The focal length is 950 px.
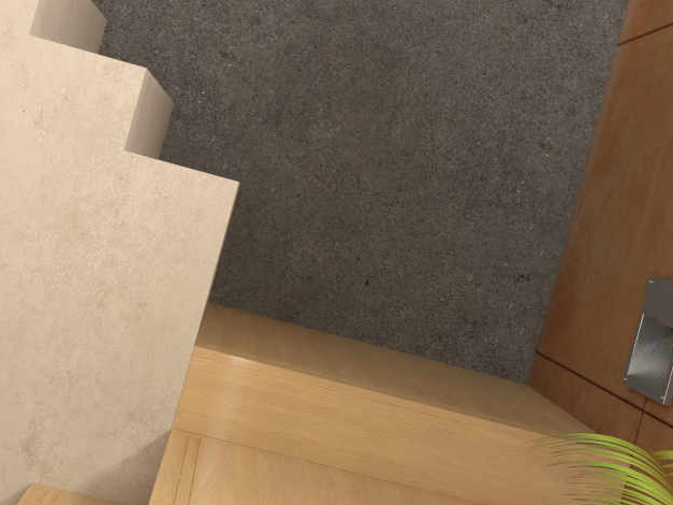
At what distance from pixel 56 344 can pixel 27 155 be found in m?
0.40

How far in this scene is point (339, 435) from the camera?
2078 mm

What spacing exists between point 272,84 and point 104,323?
1064 millimetres

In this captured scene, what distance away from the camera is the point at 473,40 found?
9.37 ft

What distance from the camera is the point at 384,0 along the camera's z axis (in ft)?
9.26

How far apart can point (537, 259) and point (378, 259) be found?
1.61 ft

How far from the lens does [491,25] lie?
2.86 m

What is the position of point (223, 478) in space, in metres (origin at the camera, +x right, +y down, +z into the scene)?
(-0.21, 0.42, 1.79)

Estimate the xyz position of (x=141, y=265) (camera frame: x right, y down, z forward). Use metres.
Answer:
(-0.41, 0.03, 2.01)

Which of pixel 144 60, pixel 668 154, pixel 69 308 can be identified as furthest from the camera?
pixel 144 60

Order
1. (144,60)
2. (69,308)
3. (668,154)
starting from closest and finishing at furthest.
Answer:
(69,308) < (668,154) < (144,60)

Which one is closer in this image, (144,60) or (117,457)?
(117,457)

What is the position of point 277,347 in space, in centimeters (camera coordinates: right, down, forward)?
(-14, 23, 232)

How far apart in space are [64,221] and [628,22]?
5.92ft

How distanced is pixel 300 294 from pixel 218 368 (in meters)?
0.83

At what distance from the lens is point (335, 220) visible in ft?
9.35

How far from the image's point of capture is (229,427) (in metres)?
2.05

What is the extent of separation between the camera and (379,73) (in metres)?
2.84

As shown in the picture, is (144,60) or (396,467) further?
(144,60)

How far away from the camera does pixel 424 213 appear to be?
9.44ft

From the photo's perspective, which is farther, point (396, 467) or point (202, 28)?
point (202, 28)

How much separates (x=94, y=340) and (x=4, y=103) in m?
0.53

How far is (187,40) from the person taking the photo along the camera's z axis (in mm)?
2774
